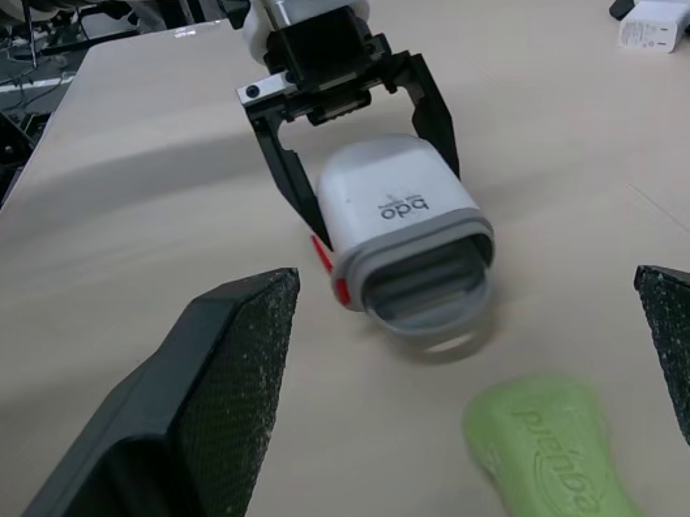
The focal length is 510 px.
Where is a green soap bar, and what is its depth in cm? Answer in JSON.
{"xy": [535, 430], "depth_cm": 16.5}
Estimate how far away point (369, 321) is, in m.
0.246
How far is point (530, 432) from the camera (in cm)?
16.4
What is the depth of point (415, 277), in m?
0.219
